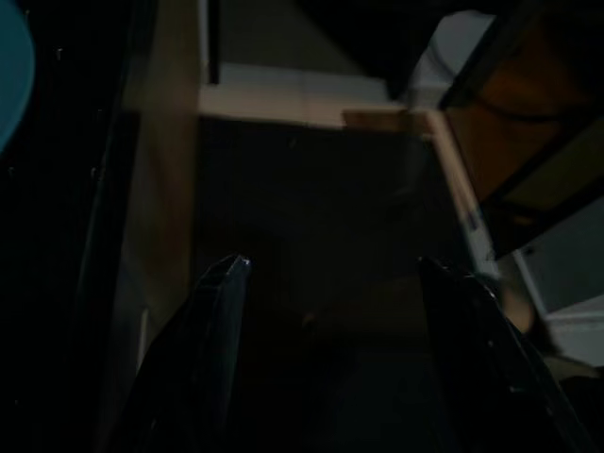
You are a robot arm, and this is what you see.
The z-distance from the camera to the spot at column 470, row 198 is 1065 millimeters.
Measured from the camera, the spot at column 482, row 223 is 1016 millimeters away.
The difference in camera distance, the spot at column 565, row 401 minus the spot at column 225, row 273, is -34 millimeters.
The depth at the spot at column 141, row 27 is 235 millimeters.
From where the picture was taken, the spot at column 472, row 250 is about 954 millimeters away.
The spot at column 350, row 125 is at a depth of 1167 millimeters.
